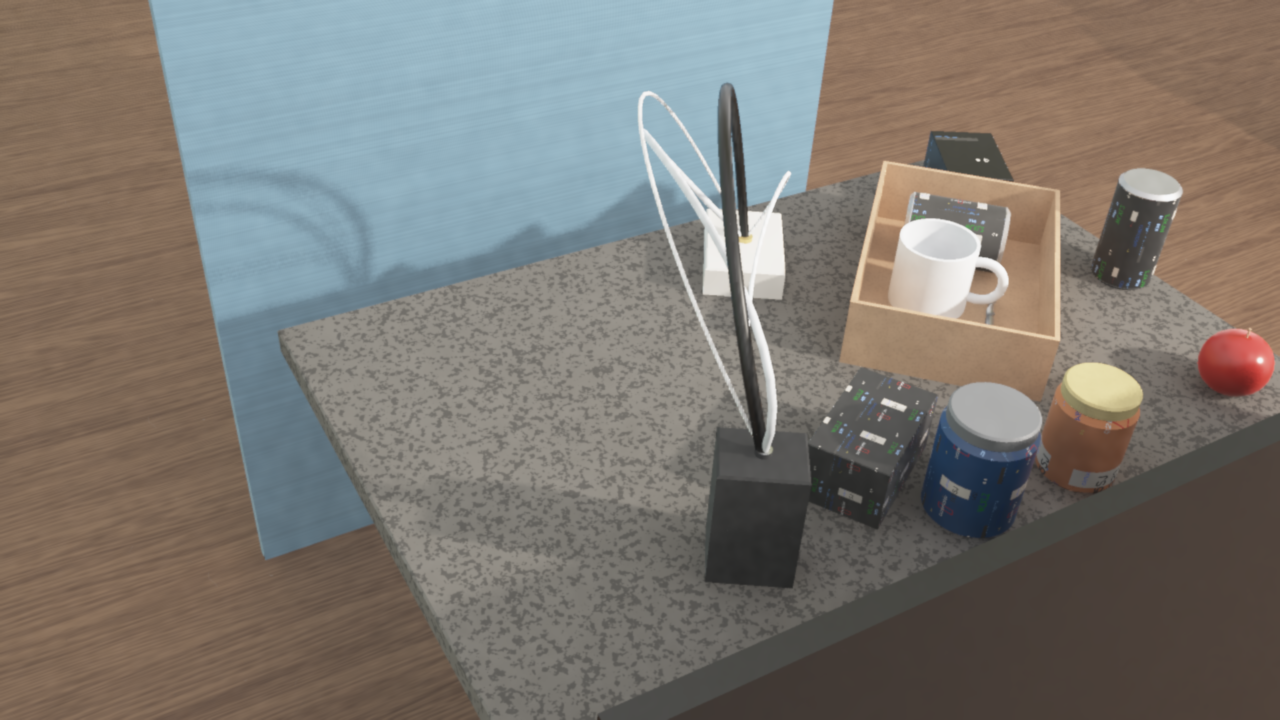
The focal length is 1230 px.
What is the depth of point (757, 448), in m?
0.950
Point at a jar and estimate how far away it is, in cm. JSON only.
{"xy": [981, 459], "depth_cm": 100.4}
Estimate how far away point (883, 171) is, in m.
1.416
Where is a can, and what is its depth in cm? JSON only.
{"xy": [1135, 228], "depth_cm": 133.0}
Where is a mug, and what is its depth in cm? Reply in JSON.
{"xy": [939, 277], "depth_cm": 127.3}
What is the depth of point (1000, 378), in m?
1.212
